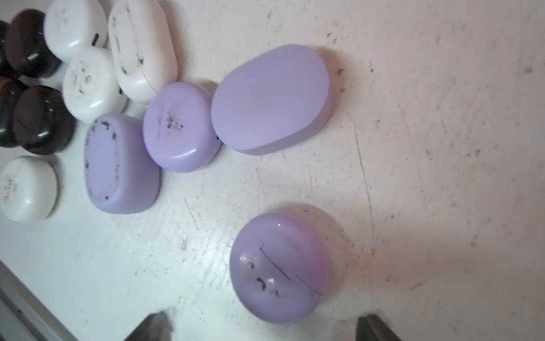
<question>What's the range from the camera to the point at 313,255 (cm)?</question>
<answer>11.2 centimeters</answer>
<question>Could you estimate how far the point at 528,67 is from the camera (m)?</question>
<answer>0.110 meters</answer>
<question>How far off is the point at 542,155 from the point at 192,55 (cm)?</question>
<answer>18.6 centimeters</answer>
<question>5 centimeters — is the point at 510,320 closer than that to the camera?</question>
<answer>No</answer>
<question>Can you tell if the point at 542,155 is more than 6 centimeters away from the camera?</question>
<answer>Yes</answer>
